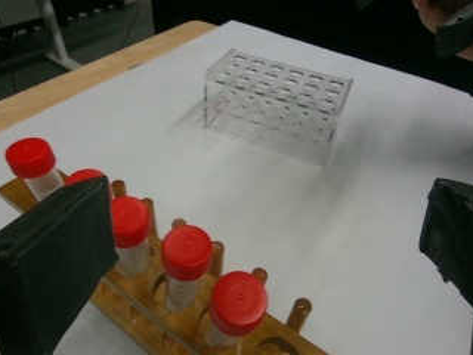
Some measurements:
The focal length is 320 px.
Claim one: the red screw cap at pixel (30, 159) sits left of the red-capped test tube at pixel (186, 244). Claim two: the red screw cap at pixel (30, 159) sits right of the red-capped test tube. Which claim is false, the first claim or the second claim?
Answer: the second claim
When the wrist drifts right in the image from above the red screw cap at pixel (30, 159), is it going away from or toward the red-capped test tube?
Answer: toward
